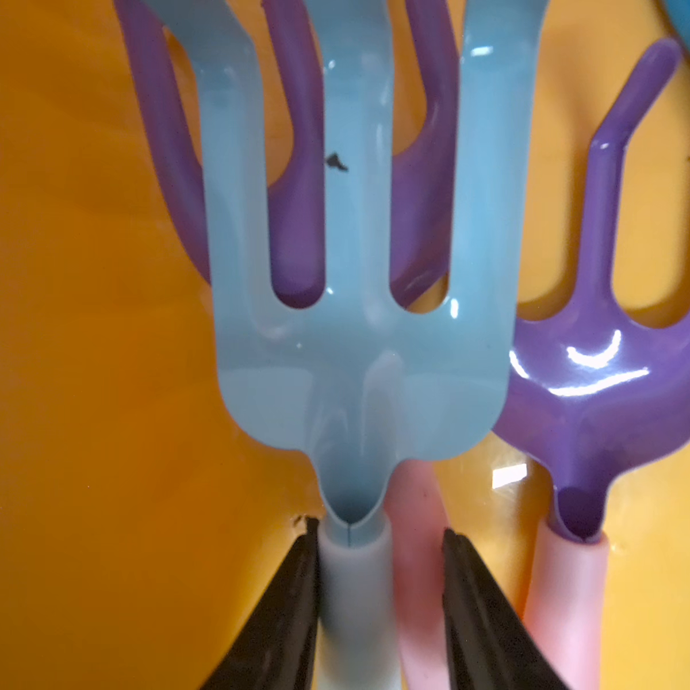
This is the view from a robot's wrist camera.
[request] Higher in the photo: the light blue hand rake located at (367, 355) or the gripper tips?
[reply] the light blue hand rake located at (367, 355)
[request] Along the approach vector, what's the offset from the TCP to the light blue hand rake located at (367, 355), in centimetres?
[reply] 1.3 cm
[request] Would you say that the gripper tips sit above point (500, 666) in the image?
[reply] yes
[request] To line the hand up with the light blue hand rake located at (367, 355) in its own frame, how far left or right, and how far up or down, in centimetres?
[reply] left 0.2 cm / up 4.6 cm
